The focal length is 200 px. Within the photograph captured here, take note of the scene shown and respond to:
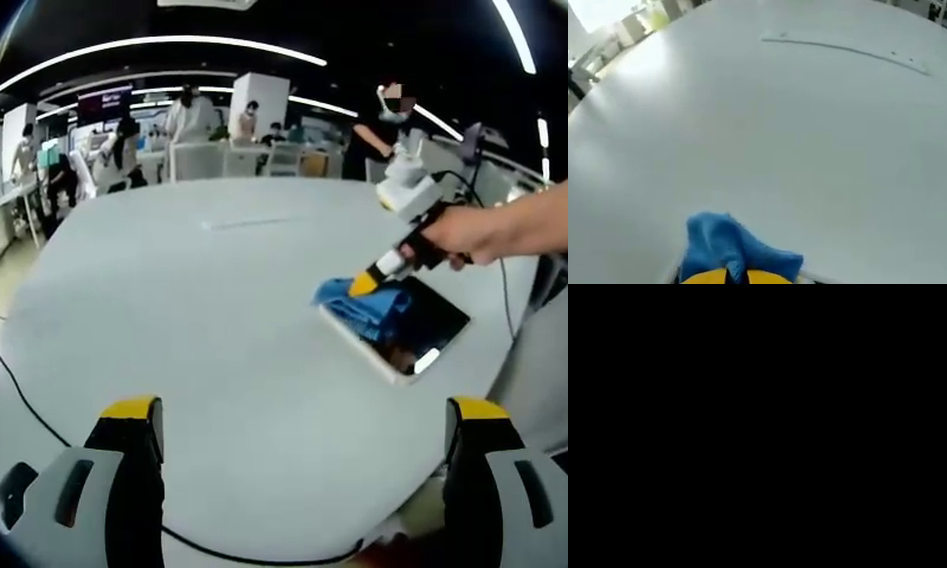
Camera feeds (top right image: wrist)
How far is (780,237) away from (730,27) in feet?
1.485

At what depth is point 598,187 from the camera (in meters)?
0.190

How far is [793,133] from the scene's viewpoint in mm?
191

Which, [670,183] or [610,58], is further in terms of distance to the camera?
[610,58]

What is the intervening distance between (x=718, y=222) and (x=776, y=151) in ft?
0.291

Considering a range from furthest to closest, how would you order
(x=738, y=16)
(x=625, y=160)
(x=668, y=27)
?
(x=668, y=27)
(x=738, y=16)
(x=625, y=160)

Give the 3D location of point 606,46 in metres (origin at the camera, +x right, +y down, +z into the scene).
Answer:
(-3.042, -2.260, 3.125)

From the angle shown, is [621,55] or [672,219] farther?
[621,55]

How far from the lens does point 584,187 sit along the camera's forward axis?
0.196 m

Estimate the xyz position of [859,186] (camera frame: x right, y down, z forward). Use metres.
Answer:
(0.084, 0.032, 0.148)

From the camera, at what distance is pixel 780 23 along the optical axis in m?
0.393

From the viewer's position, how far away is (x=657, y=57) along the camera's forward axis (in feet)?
1.314

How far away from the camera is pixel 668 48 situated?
0.421 metres

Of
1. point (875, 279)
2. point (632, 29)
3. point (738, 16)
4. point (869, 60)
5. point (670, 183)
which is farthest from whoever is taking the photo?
point (632, 29)

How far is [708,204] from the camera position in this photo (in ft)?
0.516

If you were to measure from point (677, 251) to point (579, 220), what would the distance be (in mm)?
155

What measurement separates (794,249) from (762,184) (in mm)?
59

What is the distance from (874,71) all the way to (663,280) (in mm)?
345

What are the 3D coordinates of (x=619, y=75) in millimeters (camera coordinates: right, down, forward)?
(-329, -184, 404)

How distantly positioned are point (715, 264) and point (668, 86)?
280 mm

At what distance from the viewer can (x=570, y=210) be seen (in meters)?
0.175

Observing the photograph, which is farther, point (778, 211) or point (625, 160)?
point (625, 160)

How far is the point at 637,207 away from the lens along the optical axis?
16.4 centimetres
